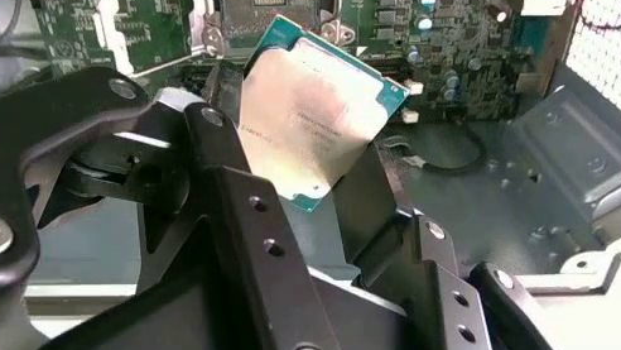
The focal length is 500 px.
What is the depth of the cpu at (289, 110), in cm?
15.2
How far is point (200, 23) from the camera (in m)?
0.295
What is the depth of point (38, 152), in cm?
8.0
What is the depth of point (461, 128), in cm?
33.4
